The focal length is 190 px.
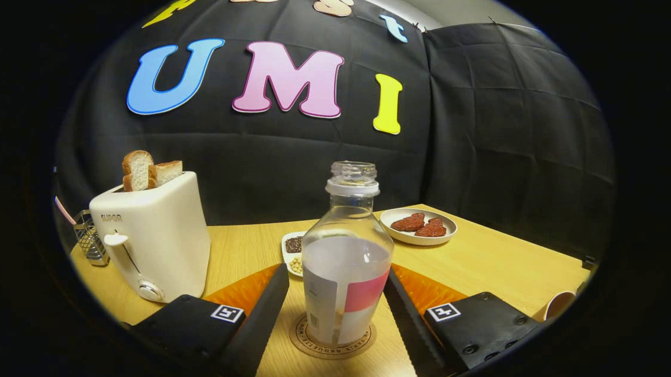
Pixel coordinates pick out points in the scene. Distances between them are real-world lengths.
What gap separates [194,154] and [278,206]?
310mm

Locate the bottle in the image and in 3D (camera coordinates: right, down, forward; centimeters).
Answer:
(345, 263), at (0.5, 4.5, 9.6)

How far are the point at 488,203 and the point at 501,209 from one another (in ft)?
0.266

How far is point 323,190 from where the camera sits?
644 millimetres

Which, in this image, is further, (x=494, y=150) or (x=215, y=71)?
(x=494, y=150)

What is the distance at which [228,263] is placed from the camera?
9.51 inches

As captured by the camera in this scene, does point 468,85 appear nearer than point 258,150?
No

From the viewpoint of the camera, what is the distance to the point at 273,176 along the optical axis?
54.9 centimetres

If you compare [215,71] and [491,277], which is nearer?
[491,277]

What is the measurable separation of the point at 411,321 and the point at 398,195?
825 millimetres

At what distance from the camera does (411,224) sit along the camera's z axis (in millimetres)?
442

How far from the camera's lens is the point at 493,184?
2.327 ft

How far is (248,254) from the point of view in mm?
278

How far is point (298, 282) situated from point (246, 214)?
0.372 meters

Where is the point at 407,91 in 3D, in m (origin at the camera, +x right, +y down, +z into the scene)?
(0.341, -0.531, 0.770)

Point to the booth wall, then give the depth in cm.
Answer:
(487,132), 70.4 cm

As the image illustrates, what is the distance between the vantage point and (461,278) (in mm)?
230

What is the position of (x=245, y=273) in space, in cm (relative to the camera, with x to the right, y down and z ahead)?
(-12.8, 13.8, 22.9)

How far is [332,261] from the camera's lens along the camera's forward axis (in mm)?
98

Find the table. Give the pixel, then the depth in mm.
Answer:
(487,263), 259 mm
